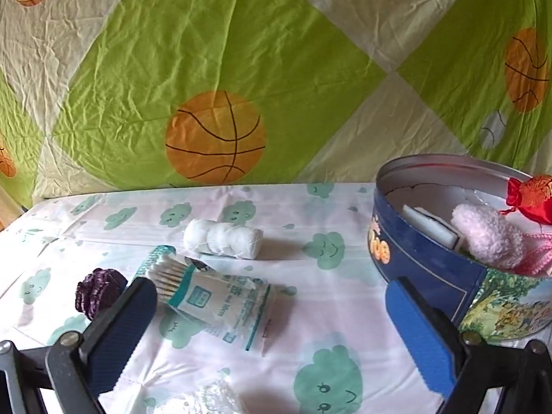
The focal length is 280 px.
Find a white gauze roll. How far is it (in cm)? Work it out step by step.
Pixel: (211, 237)
Edge pixels: (220, 254), (225, 223)
Size in pixels = sqrt((225 - 220)^2 + (254 - 223)^2) = 31 px
Real size: about 3.2 cm
Distance from the camera = focal length * real size / size in pixels = 280 * 3.2 / 31 = 28.9 cm
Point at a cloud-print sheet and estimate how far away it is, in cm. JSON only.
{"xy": [339, 402], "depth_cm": 13.6}
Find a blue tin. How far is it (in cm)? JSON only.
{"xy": [409, 182], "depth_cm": 35.2}
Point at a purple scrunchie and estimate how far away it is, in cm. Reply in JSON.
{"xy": [103, 286], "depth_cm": 19.9}
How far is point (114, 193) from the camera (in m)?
0.449
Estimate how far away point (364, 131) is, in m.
0.384
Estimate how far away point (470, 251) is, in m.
0.175
